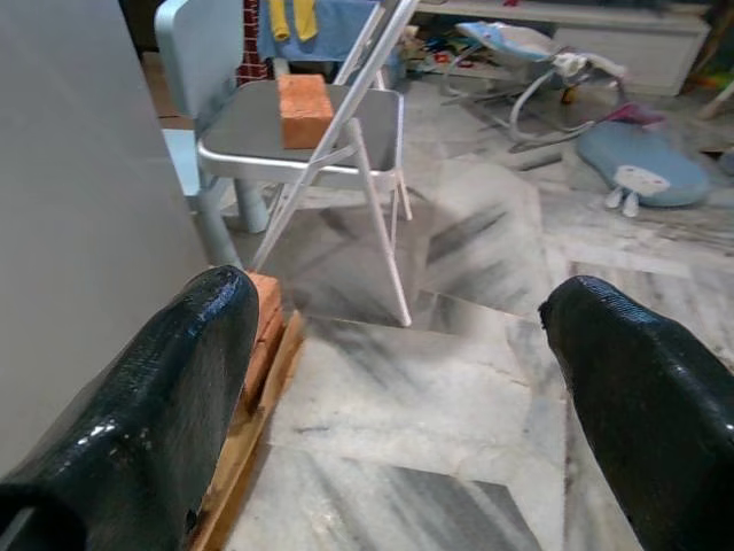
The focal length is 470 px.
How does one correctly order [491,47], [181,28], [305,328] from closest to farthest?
[181,28]
[305,328]
[491,47]

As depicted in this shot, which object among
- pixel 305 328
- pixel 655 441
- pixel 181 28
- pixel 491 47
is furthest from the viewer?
pixel 491 47

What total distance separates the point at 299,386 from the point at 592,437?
0.90 m

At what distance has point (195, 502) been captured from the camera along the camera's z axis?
7.5cm

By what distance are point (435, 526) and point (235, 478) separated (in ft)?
1.12

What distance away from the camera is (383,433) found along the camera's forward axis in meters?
0.88

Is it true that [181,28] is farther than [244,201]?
No

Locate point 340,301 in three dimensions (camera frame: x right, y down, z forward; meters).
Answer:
(-0.063, 0.078, 1.117)

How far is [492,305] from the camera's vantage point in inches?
43.76

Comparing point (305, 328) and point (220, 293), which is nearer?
point (220, 293)

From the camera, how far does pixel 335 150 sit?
0.78m

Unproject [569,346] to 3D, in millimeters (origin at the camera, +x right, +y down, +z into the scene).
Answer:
(41, 16, 94)

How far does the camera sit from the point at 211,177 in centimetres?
96.2

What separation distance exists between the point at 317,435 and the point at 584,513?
483 mm

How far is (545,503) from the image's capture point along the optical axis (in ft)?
2.62

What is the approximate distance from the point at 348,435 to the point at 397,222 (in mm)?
669

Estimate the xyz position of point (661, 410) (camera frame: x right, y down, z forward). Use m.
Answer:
(0.043, 0.020, 0.067)

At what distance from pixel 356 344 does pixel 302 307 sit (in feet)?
0.55

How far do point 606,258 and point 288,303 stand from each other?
84.5cm

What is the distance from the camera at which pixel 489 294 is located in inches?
44.89

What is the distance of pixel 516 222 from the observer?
4.437 ft

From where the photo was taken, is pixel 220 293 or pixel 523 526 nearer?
pixel 220 293

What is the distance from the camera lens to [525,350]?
40.05 inches
